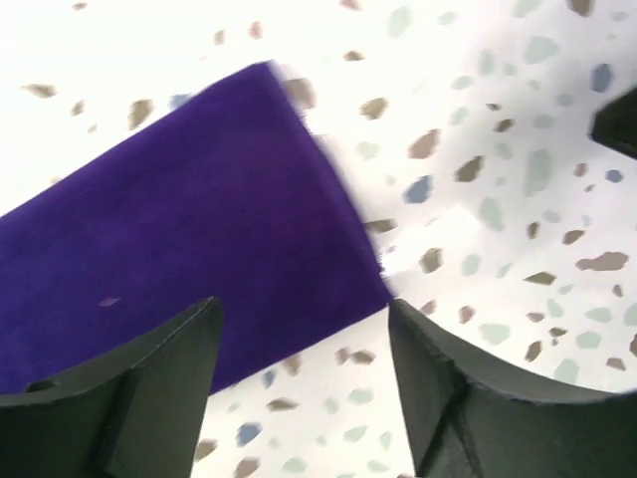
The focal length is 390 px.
### What's the depth of pixel (369, 170) in this frame, in inches? Answer in a sentence.
That's 9.0 inches.

### What's the depth of pixel (318, 403) in this frame, in inches? Answer in a sentence.
That's 9.9 inches.

### What's the depth of pixel (391, 136) in this frame, in inches? Answer in a sentence.
That's 8.8 inches.

### What's the depth of pixel (216, 444) in this frame, in inches? Answer in a sentence.
That's 10.0 inches.

### What's the depth of pixel (376, 444) in this frame, in inches? Answer in a sentence.
That's 10.0 inches.

### What's the depth of pixel (419, 329) in this frame, in inches? Answer in a sentence.
That's 4.2 inches.

### Next, the distance between pixel (419, 329) and pixel (318, 403). Measure in inches. Answer in a sentence.
My estimate is 6.6 inches.

